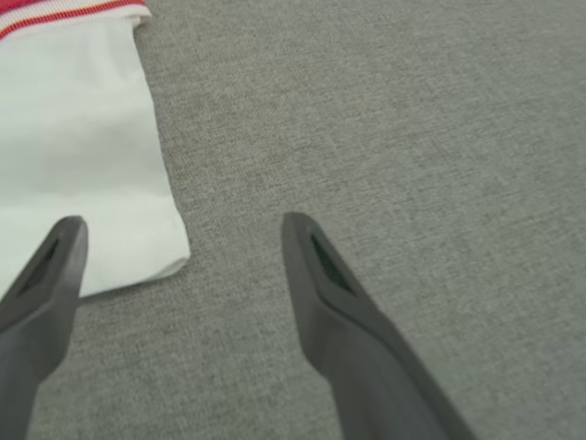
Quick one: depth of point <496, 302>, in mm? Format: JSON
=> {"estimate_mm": 151}
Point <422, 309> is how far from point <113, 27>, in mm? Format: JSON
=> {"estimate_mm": 123}
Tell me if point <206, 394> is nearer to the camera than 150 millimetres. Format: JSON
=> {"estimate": true}
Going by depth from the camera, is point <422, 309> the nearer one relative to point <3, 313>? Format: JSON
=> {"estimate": false}
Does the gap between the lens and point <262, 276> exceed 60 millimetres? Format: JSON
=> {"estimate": true}
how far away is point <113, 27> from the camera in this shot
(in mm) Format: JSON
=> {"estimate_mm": 145}
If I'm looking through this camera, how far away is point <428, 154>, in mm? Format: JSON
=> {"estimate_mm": 171}
